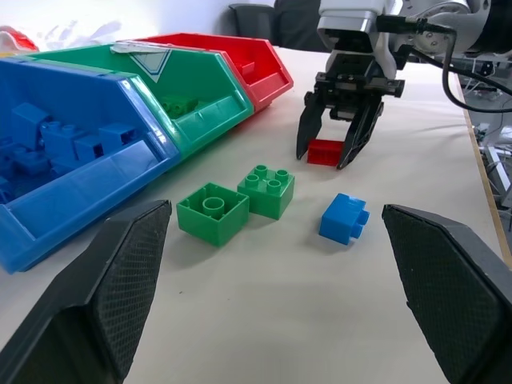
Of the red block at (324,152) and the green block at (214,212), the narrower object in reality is the red block.
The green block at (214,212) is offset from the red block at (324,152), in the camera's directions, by 0.08 m left, 0.05 m down and 0.09 m back.
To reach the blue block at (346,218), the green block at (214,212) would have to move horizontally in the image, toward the right.
